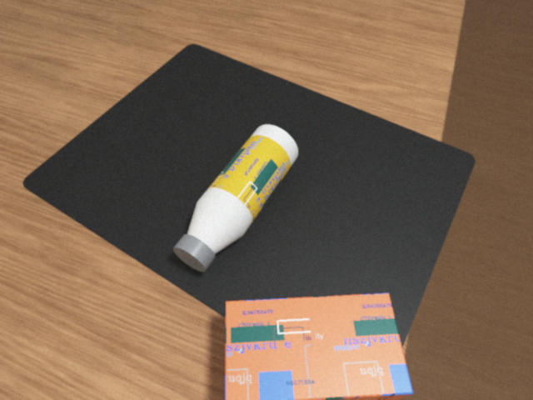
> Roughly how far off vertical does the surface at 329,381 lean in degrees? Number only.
90
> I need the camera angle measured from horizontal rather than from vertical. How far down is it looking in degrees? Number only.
56
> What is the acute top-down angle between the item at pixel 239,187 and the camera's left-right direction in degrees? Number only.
60
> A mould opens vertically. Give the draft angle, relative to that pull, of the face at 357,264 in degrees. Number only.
90
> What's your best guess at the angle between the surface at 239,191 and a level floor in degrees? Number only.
20
